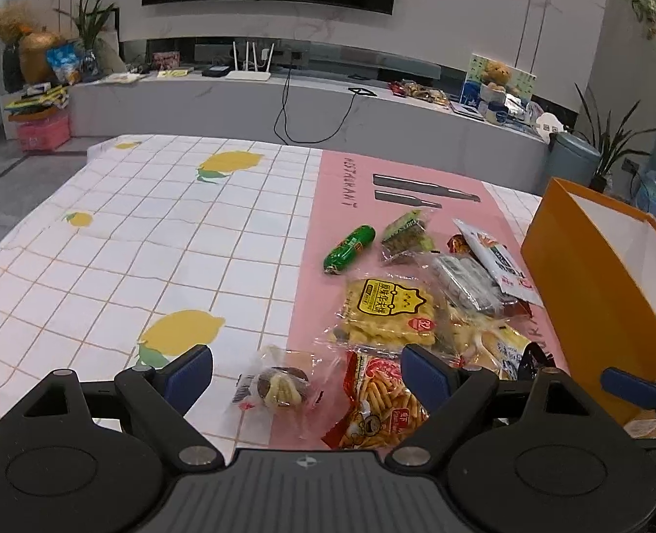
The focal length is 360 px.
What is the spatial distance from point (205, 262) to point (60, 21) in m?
2.143

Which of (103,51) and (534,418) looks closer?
(534,418)

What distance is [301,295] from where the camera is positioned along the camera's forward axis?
0.327 metres

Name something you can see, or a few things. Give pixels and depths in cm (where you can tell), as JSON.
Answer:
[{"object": "clear-wrapped cake", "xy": [278, 384]}, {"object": "desk", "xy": [134, 250], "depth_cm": 33.6}, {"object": "green sausage", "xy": [349, 249], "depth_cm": 36.0}]

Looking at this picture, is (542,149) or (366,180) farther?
(542,149)

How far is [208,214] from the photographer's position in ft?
1.322

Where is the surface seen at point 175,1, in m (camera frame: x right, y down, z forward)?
(-0.693, -1.247, 1.256)

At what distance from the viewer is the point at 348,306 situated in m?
0.275

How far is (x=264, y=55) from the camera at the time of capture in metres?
1.479

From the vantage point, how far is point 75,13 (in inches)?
49.13

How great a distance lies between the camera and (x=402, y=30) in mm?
1423

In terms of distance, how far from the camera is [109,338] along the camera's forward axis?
0.829 ft

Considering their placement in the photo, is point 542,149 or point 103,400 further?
point 542,149

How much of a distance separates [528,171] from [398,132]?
0.691 m

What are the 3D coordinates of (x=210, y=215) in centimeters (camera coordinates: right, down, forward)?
(-13.6, -6.0, 40.3)

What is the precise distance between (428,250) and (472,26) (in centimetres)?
163.7

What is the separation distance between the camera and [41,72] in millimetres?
1275

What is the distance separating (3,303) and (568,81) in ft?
7.476
